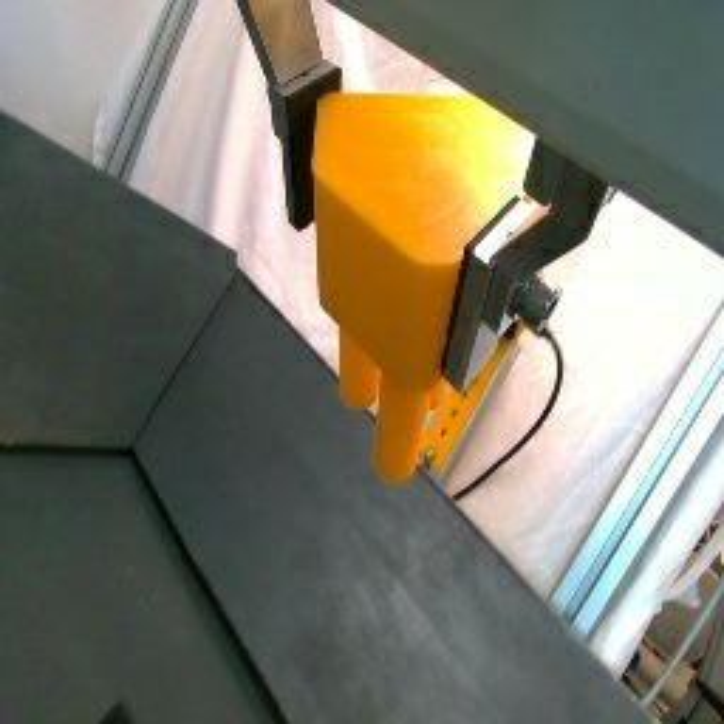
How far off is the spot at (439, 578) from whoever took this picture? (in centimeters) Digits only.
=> 38.1
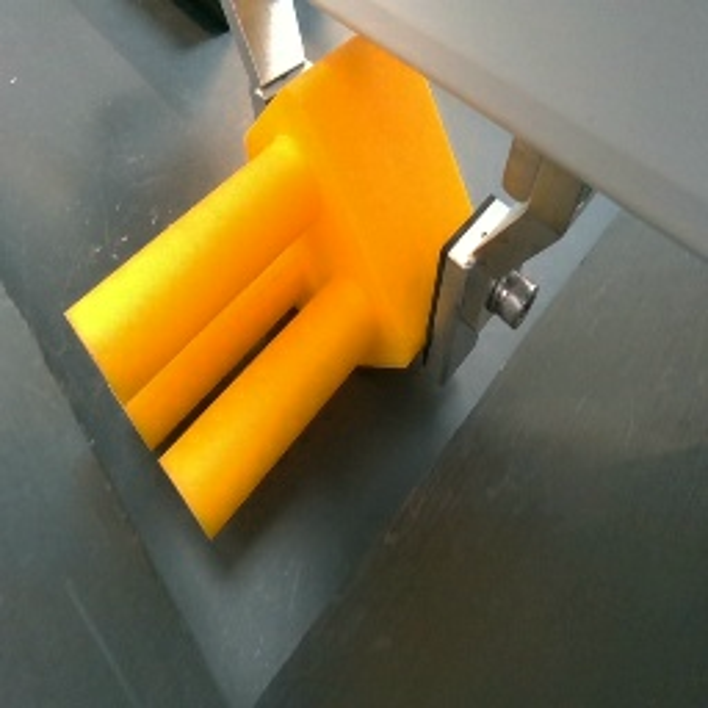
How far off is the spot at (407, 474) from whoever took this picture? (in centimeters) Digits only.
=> 13.2
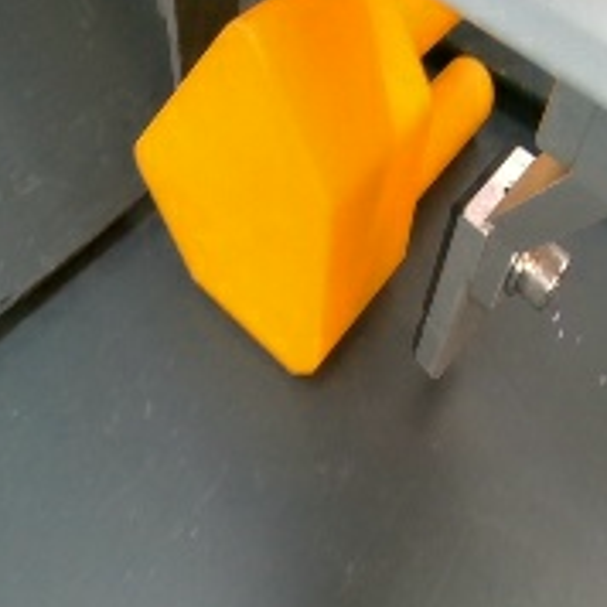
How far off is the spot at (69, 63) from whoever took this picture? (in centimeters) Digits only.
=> 15.1
